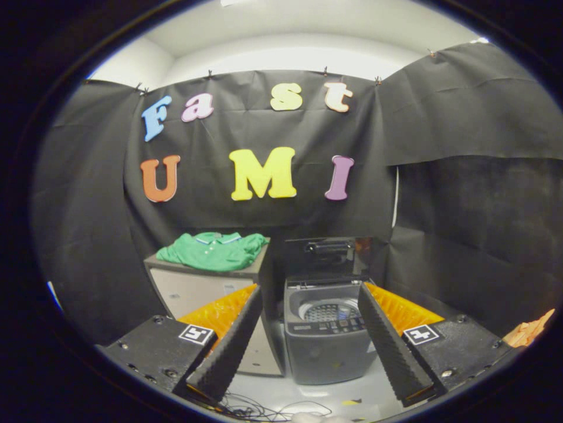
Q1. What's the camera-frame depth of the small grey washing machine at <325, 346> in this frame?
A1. About 18.4 in from the camera.

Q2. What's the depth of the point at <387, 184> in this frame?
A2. About 39.1 in from the camera.

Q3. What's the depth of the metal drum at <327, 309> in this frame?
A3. About 26.7 in from the camera.

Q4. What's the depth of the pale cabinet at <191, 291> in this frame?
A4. About 18.6 in from the camera.

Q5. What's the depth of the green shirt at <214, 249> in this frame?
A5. About 21.7 in from the camera.

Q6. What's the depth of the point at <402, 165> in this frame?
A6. About 35.8 in from the camera.

